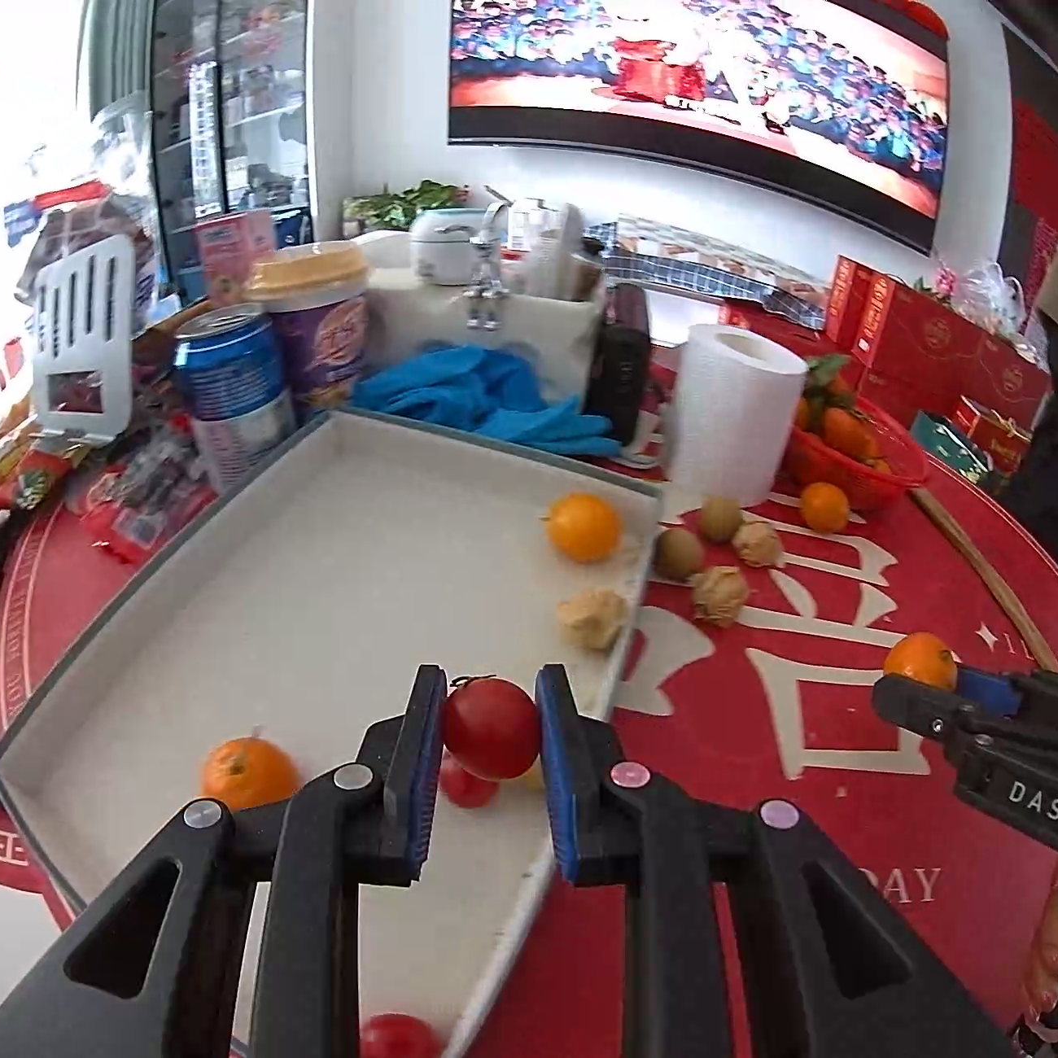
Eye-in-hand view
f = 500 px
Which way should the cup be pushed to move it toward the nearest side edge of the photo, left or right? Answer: left
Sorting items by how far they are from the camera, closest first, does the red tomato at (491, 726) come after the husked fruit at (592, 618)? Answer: no
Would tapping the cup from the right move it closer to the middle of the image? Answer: no
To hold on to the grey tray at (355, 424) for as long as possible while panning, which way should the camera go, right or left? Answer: left
